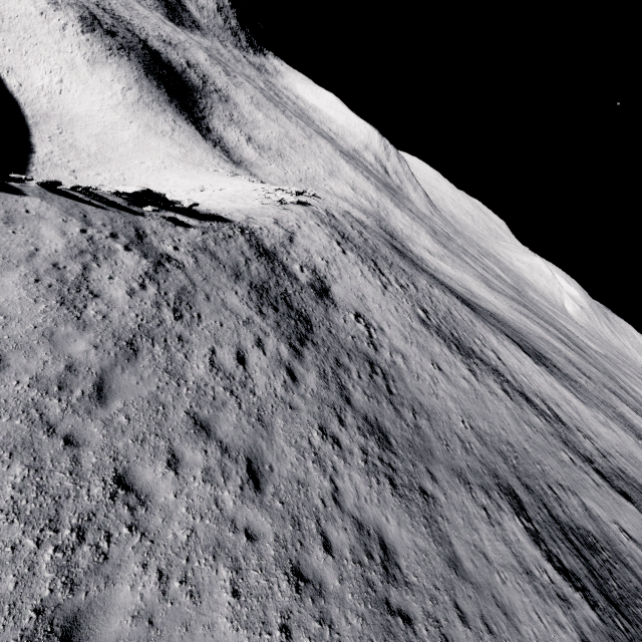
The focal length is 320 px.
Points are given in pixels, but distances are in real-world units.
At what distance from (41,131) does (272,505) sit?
71133 millimetres

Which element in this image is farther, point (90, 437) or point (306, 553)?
point (306, 553)

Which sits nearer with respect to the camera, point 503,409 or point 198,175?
point 503,409

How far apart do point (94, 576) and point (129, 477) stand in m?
1.62

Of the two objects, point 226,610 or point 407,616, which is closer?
point 226,610

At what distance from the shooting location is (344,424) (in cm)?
1134

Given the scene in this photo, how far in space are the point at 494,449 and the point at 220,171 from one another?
61.1 metres

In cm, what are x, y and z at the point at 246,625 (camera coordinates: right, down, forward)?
(-133, 542, 572)

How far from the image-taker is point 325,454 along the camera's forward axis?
388 inches

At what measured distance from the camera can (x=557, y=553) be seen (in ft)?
40.5

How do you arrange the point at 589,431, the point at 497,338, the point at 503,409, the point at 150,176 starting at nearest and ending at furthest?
1. the point at 503,409
2. the point at 589,431
3. the point at 497,338
4. the point at 150,176

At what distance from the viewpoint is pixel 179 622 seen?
529cm

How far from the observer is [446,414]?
1620cm

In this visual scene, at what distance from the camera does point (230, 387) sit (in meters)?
9.70

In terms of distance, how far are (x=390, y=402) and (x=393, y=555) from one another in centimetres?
627

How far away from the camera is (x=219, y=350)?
34.7 ft

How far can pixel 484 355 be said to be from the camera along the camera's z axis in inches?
1114

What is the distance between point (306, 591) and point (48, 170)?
201ft

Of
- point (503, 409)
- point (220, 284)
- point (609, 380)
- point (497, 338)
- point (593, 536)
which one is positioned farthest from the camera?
point (609, 380)

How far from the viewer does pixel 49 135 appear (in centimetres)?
5184

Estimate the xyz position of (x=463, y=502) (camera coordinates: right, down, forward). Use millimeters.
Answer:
(5271, 6676, 11836)

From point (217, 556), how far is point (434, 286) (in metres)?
37.4

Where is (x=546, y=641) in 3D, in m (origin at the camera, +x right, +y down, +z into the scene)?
(6.31, 8.98, 8.99)
